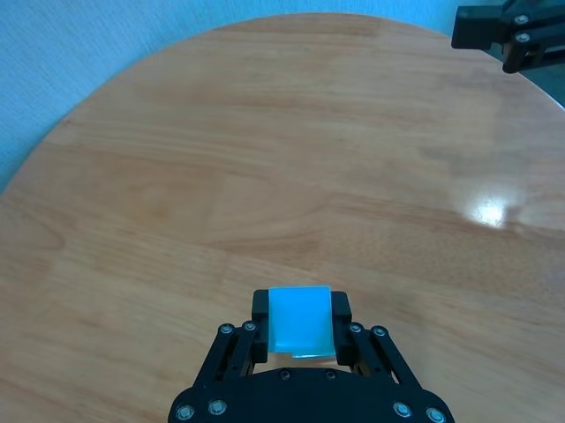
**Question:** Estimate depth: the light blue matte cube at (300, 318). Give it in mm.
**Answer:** It's 159 millimetres away.

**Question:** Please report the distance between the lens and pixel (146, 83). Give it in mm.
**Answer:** Pixel (146, 83) sits about 413 millimetres away.

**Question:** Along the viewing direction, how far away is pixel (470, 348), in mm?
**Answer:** Roughly 238 millimetres.

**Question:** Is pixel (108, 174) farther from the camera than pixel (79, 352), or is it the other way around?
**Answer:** I think pixel (108, 174).

